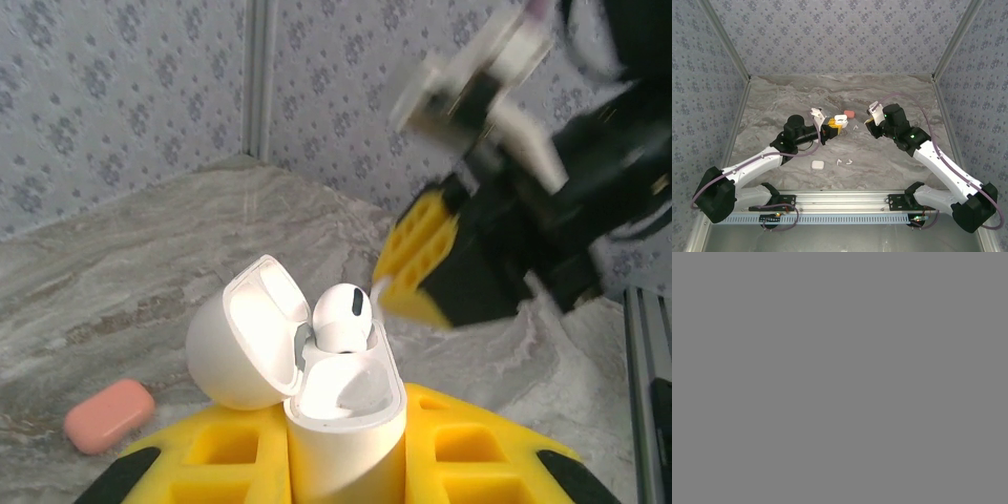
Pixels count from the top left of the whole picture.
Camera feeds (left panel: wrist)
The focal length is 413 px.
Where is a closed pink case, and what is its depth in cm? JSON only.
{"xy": [108, 415], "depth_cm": 31.6}
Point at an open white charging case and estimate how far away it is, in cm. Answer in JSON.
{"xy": [338, 394], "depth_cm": 6.8}
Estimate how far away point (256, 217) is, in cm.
63.2
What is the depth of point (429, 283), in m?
0.185
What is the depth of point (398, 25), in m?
0.660
